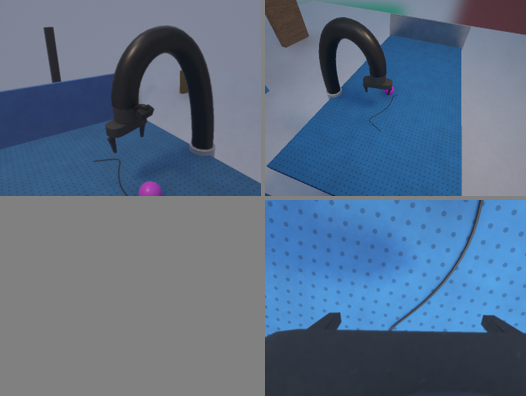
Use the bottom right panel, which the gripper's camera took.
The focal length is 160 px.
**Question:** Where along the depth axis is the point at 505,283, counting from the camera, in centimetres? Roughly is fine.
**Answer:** 21 cm from the camera.

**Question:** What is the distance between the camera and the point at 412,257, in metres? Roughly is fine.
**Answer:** I'd estimate 0.21 m.

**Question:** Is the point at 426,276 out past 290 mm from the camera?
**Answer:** No

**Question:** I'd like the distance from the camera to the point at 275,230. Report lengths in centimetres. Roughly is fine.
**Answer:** 21 cm.

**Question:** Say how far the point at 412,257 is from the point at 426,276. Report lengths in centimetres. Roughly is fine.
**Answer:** I get 3 cm.

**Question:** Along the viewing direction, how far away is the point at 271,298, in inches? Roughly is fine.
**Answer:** The depth is 10 in.

